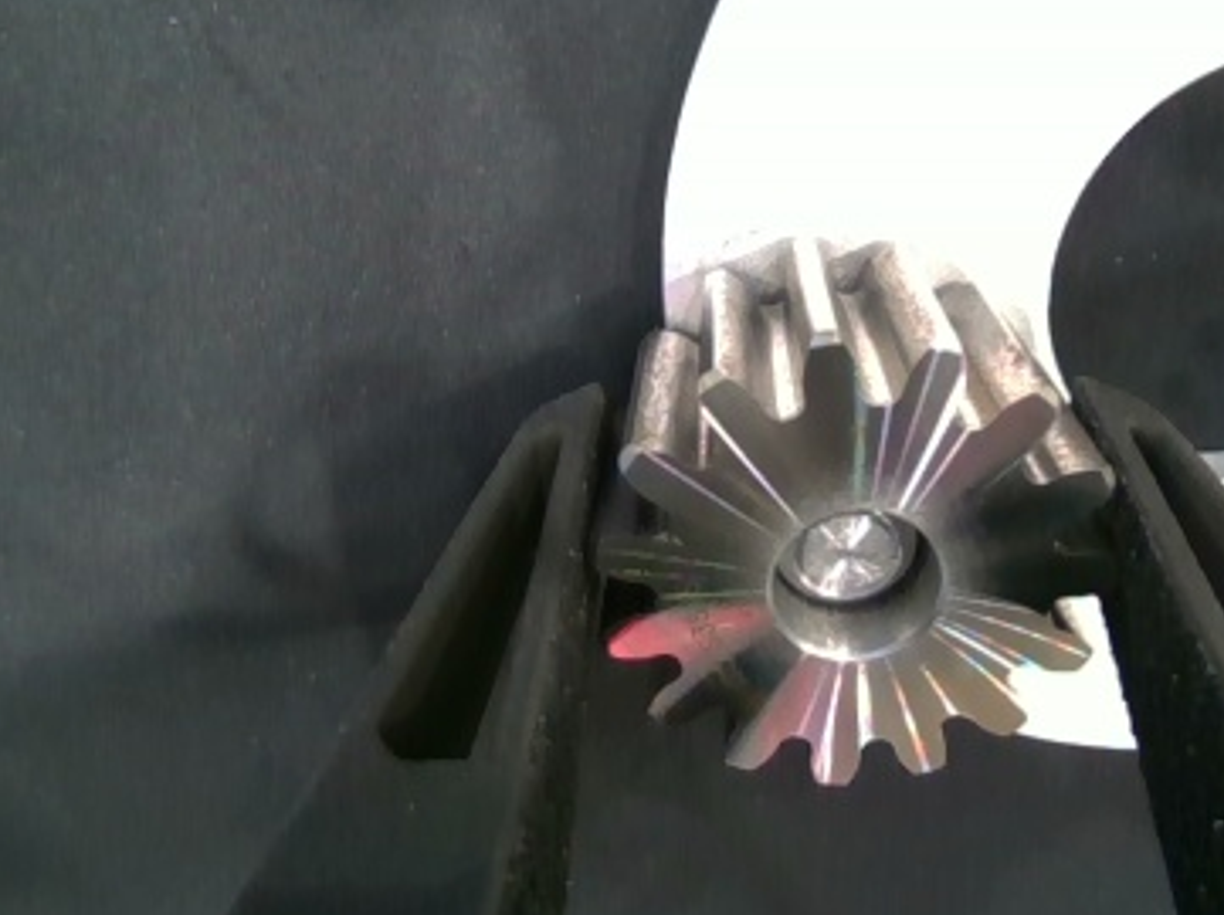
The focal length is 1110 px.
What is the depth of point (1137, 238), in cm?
12.7
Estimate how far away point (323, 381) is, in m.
0.136
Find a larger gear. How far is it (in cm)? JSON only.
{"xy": [859, 455], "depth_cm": 9.8}
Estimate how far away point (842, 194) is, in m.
0.120
